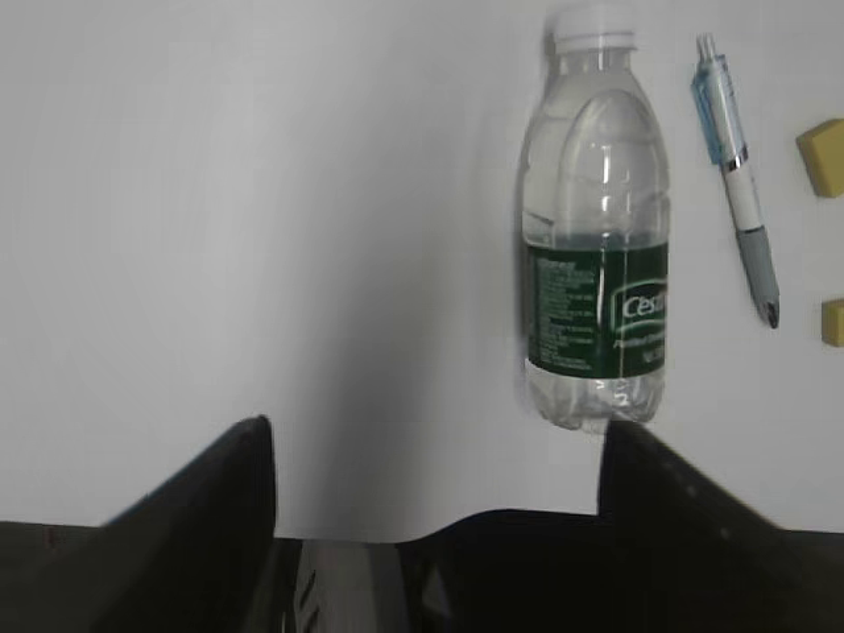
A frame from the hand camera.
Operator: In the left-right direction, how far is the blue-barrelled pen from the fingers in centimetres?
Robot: right 14.3 cm
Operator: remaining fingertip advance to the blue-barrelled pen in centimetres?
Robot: approx. 20.3 cm
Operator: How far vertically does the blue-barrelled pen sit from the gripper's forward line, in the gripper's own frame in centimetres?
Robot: up 1.3 cm
